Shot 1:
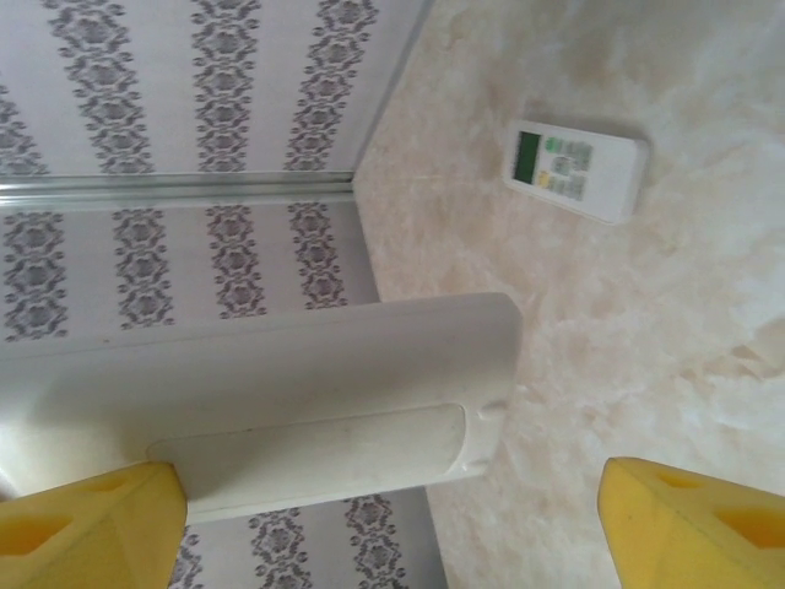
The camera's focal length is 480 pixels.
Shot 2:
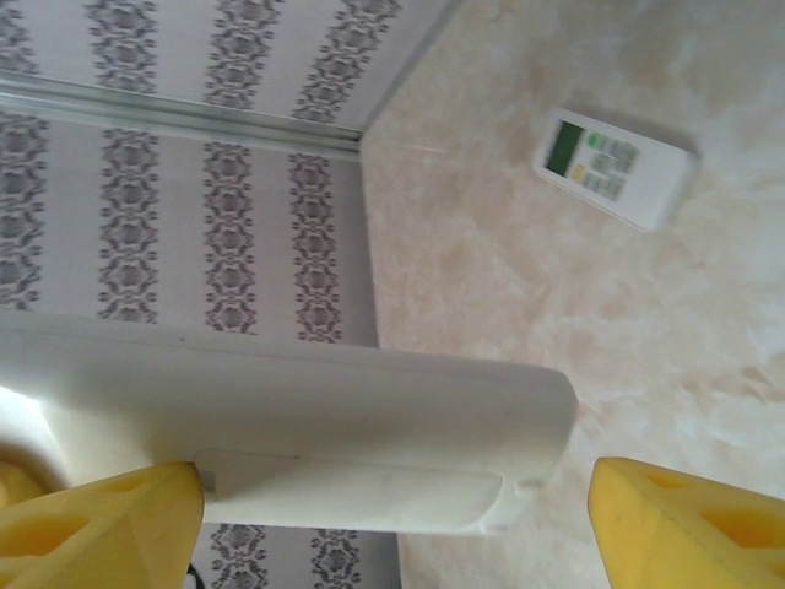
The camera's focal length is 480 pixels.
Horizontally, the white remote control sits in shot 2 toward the right.
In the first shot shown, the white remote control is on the right.
